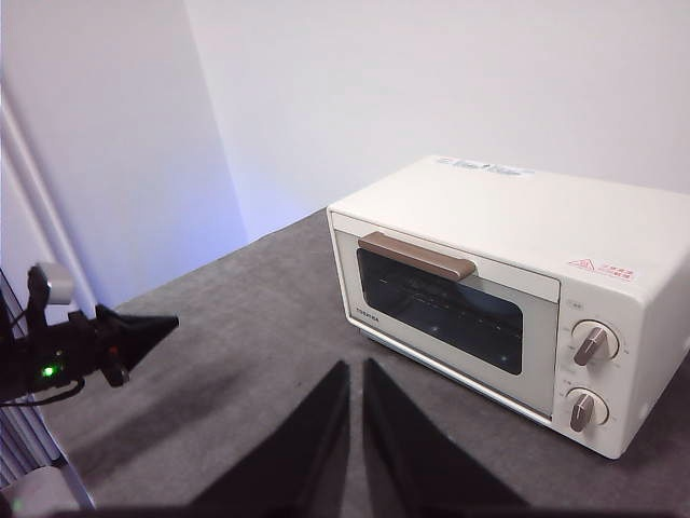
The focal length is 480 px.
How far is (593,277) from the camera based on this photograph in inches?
15.08

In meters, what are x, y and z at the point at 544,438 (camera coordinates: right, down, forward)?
(0.196, 0.185, 0.500)

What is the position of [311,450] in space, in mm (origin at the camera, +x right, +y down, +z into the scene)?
(-7, 31, 79)

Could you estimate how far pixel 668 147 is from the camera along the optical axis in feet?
2.155

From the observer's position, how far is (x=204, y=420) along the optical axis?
1.928 ft

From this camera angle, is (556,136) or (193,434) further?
(556,136)

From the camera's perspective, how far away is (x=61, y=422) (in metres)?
0.616

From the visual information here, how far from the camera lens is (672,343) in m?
0.453

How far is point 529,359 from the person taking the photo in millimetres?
463

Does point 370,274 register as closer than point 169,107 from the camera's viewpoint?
Yes

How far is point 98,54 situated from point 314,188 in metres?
0.635

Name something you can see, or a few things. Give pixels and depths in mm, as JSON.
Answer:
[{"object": "oven", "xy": [506, 290], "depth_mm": 447}]

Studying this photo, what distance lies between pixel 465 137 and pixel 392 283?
1.313ft

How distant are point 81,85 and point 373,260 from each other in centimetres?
105.1

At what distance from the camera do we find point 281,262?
2.971ft

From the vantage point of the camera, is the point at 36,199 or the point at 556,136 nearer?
the point at 556,136

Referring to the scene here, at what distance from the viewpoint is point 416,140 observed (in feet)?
3.049
